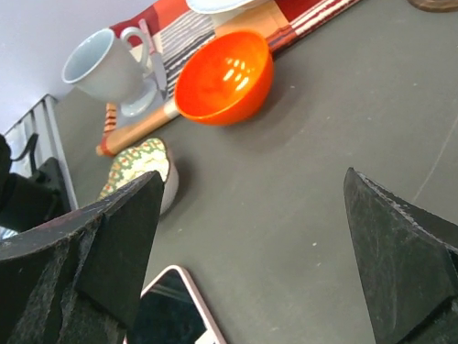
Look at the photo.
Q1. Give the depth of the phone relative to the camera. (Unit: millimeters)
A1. 290 millimetres

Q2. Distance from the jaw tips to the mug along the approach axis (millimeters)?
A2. 249 millimetres

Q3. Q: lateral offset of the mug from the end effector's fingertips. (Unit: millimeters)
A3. left 186 millimetres

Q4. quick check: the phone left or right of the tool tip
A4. left

